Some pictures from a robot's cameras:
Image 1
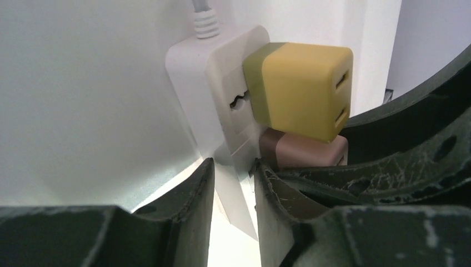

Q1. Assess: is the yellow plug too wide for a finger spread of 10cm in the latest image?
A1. No

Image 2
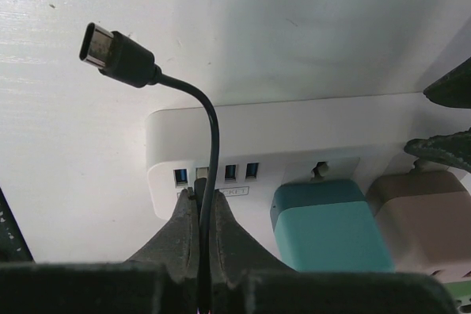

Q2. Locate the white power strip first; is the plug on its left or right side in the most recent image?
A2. Left

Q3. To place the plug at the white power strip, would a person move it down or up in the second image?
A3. Down

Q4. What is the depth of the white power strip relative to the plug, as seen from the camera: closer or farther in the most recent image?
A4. Farther

